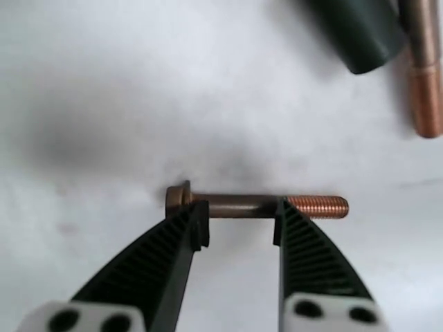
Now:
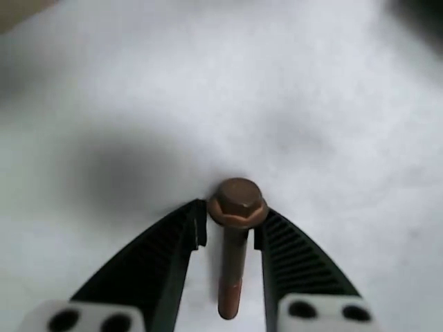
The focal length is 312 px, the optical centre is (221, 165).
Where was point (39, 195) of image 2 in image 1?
out of view
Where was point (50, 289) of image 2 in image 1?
out of view
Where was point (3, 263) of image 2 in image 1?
out of view
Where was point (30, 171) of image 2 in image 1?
out of view
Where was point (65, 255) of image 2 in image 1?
out of view
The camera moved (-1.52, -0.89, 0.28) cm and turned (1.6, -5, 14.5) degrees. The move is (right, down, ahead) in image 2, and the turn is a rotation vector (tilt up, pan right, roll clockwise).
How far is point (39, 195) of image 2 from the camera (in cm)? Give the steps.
Same point in image 1: out of view, so can't triangulate
Depth: about 12.5 cm
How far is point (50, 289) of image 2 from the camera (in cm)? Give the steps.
Same point in image 1: out of view, so can't triangulate
Depth: about 15.0 cm
